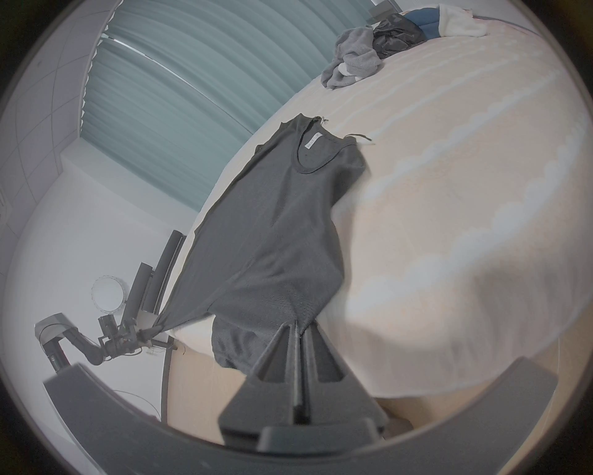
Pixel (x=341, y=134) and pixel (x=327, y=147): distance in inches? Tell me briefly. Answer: About 1.5 inches apart.
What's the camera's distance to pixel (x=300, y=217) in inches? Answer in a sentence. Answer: I'd say 5.3 inches.
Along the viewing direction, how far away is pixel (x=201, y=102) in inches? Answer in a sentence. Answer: The camera is 44.2 inches from pixel (x=201, y=102).
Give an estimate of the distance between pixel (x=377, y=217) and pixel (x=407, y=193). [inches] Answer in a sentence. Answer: It comes to 1.1 inches.
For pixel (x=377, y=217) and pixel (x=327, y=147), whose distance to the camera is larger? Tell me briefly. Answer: Pixel (x=327, y=147), I'd say.
